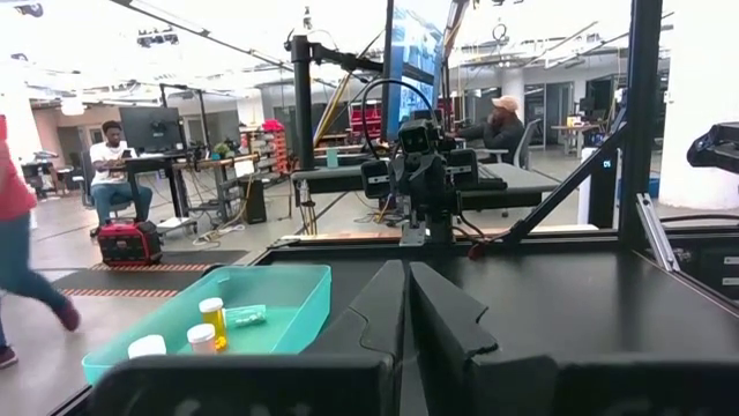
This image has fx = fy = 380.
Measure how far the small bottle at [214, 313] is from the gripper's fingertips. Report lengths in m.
Approx. 0.401 m
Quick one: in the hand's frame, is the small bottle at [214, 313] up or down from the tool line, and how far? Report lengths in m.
0.210 m down
